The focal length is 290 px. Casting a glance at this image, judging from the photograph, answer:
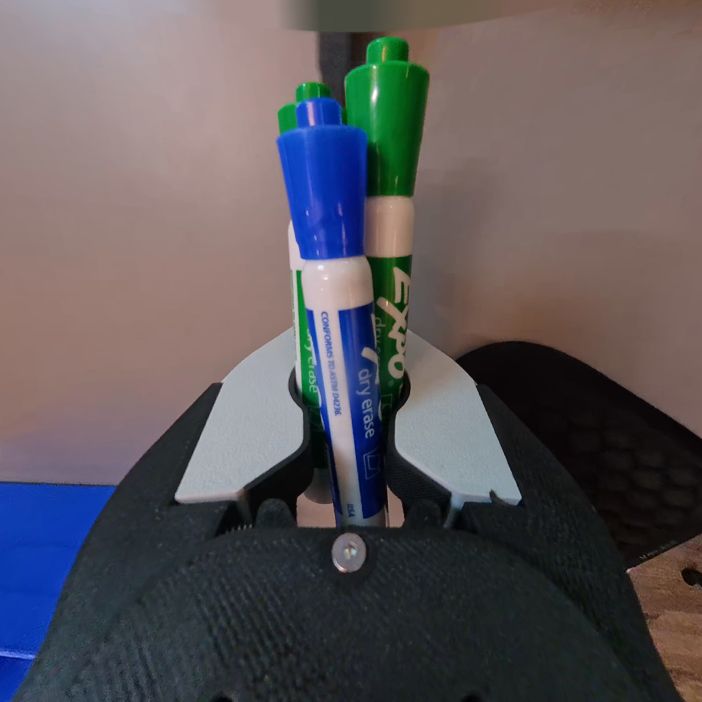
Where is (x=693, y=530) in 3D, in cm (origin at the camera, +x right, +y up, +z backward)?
(19.5, -10.2, -16.7)

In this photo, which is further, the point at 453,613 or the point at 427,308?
the point at 427,308

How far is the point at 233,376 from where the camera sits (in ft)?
0.314

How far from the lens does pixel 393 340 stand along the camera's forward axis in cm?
8.4

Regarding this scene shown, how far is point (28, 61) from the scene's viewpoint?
12.3cm

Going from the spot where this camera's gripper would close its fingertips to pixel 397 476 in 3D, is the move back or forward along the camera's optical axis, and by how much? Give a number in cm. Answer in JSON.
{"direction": "back", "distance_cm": 7.1}

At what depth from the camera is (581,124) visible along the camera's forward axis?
0.113 m

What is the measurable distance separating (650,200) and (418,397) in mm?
132

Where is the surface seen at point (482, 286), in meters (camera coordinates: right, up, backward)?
(0.064, 0.032, -0.143)

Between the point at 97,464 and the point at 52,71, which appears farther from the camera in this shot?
the point at 97,464

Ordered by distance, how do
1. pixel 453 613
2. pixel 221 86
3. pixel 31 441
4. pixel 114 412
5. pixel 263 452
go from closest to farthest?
pixel 453 613
pixel 263 452
pixel 221 86
pixel 114 412
pixel 31 441

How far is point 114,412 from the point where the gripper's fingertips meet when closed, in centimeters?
18.2

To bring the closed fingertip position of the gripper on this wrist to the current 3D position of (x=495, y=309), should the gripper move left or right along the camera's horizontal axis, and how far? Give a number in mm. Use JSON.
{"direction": "right", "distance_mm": 73}

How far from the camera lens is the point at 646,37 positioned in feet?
0.334

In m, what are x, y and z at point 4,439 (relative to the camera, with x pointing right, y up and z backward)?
(-0.268, -0.069, -0.228)

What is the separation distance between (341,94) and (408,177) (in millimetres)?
80

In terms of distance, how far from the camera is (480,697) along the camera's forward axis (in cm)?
3.7

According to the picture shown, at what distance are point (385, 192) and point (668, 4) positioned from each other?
12.8 centimetres

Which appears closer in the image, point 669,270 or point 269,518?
point 269,518

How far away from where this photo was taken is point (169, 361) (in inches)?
7.15

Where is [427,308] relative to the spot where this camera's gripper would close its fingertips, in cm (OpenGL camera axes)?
(3.9, 1.3, -0.6)

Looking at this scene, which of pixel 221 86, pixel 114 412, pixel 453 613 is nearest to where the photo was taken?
pixel 453 613

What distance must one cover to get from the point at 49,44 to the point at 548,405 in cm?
26.9

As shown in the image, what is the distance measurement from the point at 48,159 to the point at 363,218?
174mm

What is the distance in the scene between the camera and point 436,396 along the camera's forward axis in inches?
3.50

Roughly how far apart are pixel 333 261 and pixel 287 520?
0.053 metres

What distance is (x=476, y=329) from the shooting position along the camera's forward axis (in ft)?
0.501
